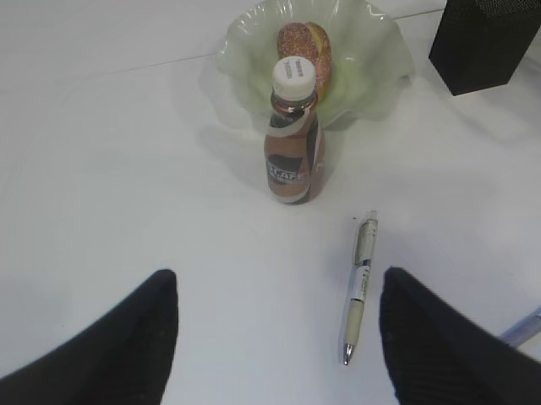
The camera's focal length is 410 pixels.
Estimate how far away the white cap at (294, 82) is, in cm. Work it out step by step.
Physical size: about 3.2 cm
Endpoints: (294, 56), (294, 100)
Apparent size = 100 - 56 = 44 px
Depth = focal length * physical size / apparent size = 410 * 3.2 / 44 = 29.8 cm
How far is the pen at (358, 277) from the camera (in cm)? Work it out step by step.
Physical size: about 14.6 cm
Endpoints: (344, 363), (369, 213)
Apparent size = sqrt((369 - 344)^2 + (363 - 213)^2) = 152 px
Depth = focal length * physical size / apparent size = 410 * 14.6 / 152 = 39.4 cm
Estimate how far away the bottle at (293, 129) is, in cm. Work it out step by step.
Physical size: about 4.6 cm
Endpoints: (268, 129), (321, 129)
Apparent size = 321 - 268 = 53 px
Depth = focal length * physical size / apparent size = 410 * 4.6 / 53 = 35.6 cm
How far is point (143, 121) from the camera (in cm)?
50.0
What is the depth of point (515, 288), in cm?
37.6
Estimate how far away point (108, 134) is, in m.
0.493
